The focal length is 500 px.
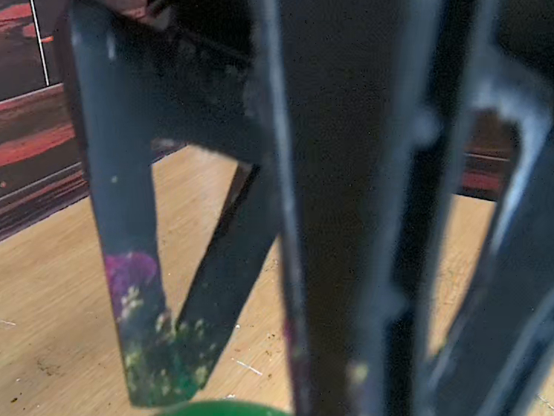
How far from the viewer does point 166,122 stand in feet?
0.328

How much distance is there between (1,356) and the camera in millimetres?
411

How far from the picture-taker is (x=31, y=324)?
0.449m

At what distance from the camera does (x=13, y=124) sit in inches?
23.50

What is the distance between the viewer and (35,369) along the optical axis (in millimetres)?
400

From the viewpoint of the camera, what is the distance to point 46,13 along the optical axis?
1.995 ft

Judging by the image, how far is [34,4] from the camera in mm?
590

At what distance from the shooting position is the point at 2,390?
37.7 cm

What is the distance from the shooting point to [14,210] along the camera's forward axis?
2.044 feet
